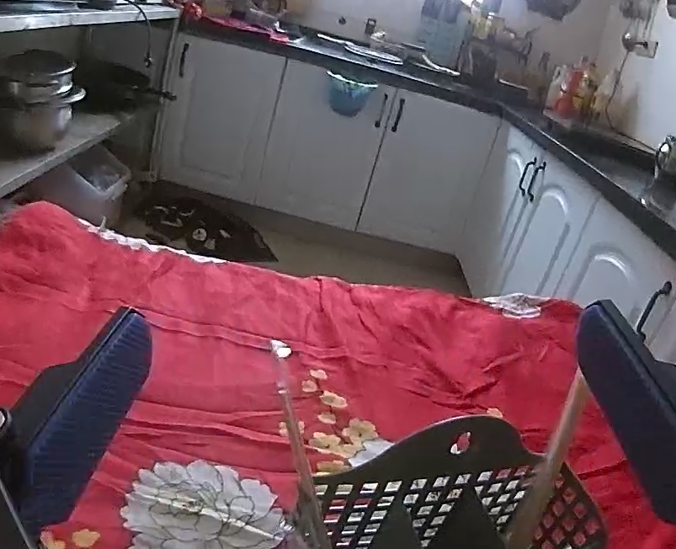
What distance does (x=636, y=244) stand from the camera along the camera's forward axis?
906 millimetres

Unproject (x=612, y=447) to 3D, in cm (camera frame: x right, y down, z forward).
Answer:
(28.5, 19.8, 48.0)

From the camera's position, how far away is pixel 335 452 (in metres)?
0.419

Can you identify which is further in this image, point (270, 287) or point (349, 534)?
point (270, 287)

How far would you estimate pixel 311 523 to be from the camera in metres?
0.240

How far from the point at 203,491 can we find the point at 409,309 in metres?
0.370

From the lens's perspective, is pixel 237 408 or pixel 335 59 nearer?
pixel 237 408

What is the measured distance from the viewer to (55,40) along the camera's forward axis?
4.884ft

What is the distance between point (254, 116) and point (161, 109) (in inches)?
14.06

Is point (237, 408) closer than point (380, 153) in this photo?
Yes

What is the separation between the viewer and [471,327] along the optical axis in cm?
63.7

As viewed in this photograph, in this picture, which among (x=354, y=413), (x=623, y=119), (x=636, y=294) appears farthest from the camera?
(x=623, y=119)

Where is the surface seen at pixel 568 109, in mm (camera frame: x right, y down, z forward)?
(939, -638, 1880)

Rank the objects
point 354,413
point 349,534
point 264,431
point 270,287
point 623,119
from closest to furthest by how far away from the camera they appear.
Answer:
1. point 349,534
2. point 264,431
3. point 354,413
4. point 270,287
5. point 623,119

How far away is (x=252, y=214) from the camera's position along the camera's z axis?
2.062 meters

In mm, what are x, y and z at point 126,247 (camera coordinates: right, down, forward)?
(-253, -24, 590)

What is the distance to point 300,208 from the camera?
6.617 ft

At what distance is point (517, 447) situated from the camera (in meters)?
0.291

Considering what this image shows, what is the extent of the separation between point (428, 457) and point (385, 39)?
2120 millimetres

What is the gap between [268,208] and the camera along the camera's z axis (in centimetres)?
202.3

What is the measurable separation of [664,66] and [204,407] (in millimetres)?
2000

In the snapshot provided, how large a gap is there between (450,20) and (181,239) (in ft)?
4.966

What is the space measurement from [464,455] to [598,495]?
0.249m
